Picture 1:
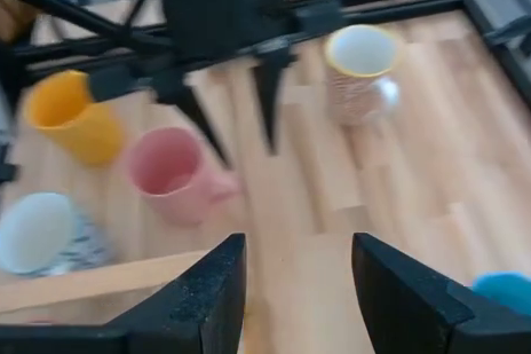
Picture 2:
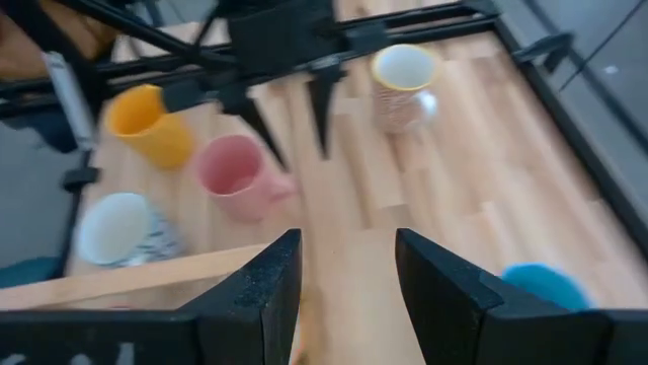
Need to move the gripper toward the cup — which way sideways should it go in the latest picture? left
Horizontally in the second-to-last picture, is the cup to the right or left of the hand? left
